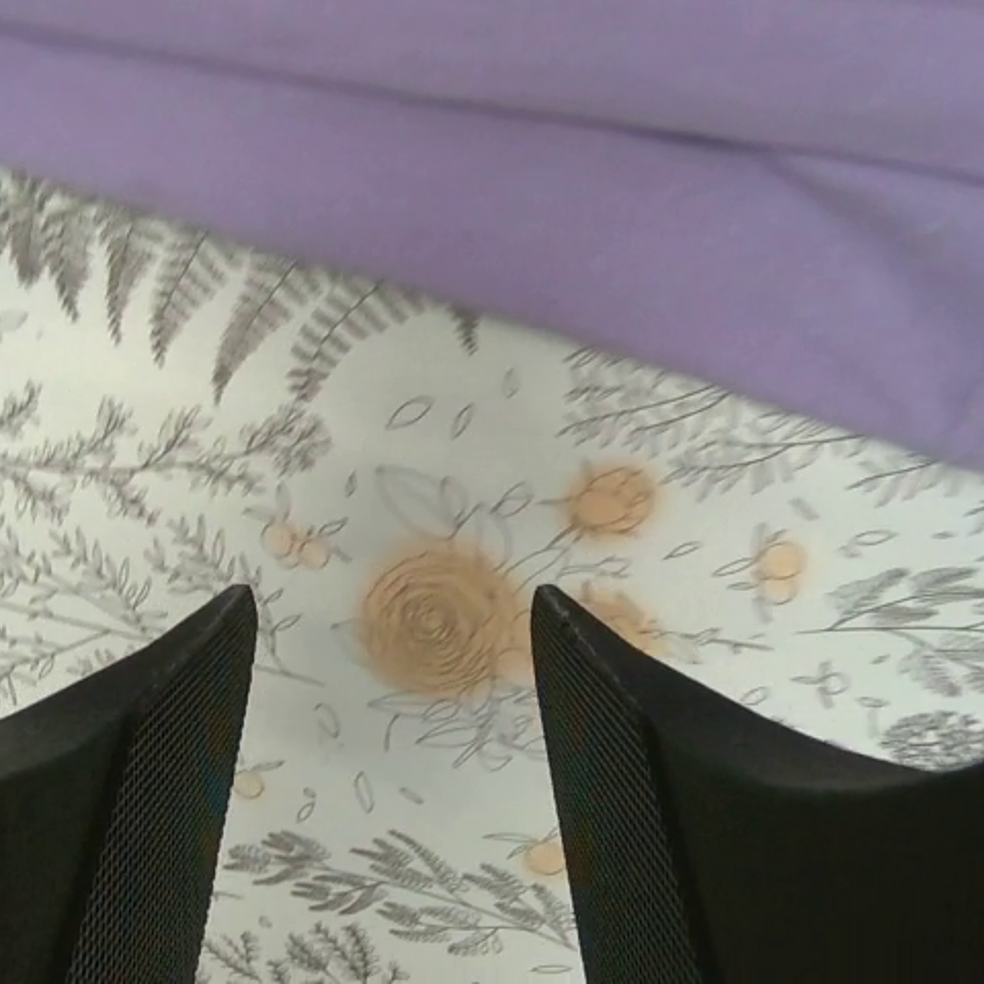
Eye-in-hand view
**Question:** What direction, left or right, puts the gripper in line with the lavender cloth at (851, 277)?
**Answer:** Pretty sure it's right.

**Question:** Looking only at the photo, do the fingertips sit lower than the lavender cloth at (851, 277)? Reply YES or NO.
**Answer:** YES.

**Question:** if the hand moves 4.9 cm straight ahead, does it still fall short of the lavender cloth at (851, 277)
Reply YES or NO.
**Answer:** YES.

